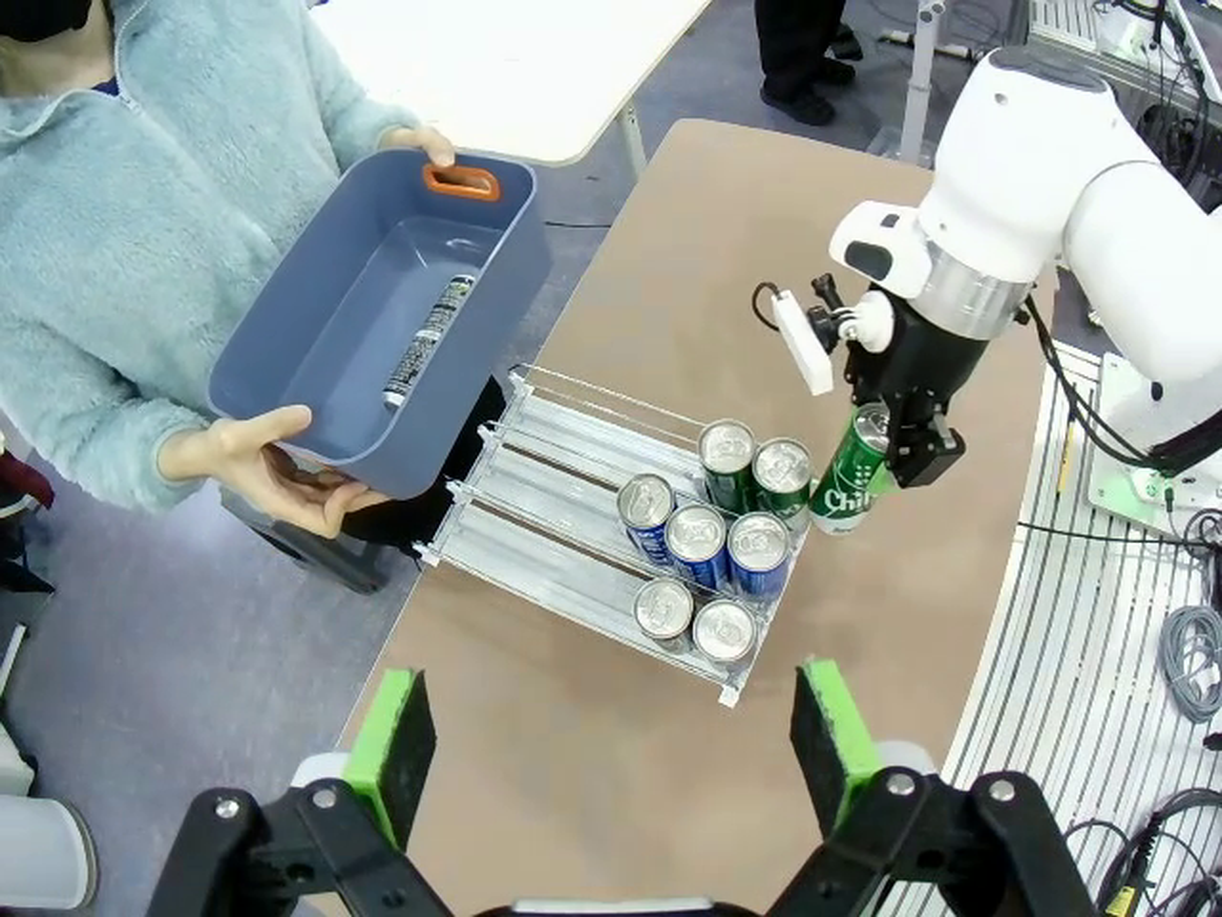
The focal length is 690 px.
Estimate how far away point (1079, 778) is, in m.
0.635
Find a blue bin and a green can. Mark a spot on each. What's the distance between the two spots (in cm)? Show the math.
Blue bin: at (319, 342), depth ≈ 60.9 cm
Green can: at (728, 440), depth ≈ 59.8 cm
Gap in the image plane ≈ 39.3 cm
Depth gap = 60.9 − 59.8 = 1.1 cm
Distance = √(gap in the image plane² + depth gap²) = √(39.3² + 1.1²) = 39.3 cm
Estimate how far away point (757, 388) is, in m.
0.768
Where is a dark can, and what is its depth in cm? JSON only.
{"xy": [646, 497], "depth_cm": 59.3}
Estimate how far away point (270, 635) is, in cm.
174.1
